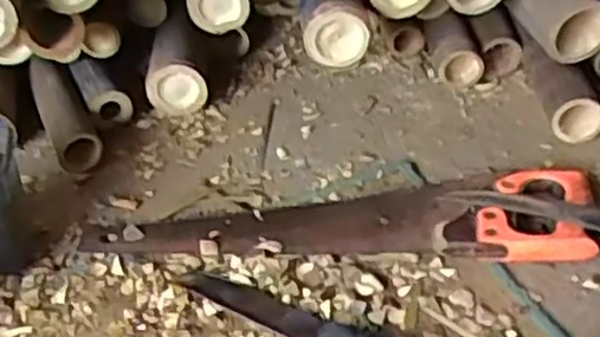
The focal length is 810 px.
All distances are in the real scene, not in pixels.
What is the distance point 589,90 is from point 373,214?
27.3 cm

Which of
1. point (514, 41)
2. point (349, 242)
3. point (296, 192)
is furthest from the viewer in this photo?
point (514, 41)

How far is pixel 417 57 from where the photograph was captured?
3.403ft

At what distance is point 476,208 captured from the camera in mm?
810

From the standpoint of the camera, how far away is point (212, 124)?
3.220 ft

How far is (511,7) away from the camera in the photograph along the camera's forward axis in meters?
0.949

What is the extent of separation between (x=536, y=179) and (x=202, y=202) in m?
0.342

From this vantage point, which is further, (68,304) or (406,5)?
(406,5)

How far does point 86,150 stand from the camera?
2.996ft

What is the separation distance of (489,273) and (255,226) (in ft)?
0.758

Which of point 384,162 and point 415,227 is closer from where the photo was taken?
point 415,227

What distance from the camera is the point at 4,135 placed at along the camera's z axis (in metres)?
0.811

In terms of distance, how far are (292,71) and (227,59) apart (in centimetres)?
9.0

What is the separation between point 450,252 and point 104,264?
33.4cm

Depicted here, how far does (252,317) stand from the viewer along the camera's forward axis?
0.731 meters

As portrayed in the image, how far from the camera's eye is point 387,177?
0.885 m

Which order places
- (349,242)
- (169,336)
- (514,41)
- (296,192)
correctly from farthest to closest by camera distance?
(514,41) → (296,192) → (349,242) → (169,336)

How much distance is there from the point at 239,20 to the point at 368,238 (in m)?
0.312

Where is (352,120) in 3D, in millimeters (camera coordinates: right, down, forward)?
(61, -57, 972)

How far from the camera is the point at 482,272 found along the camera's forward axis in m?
0.764

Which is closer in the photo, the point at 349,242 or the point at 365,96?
the point at 349,242

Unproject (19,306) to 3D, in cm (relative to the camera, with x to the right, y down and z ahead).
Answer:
(-26.5, 13.1, 74.8)

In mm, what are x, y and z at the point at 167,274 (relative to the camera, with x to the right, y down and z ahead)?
(-127, 103, 774)
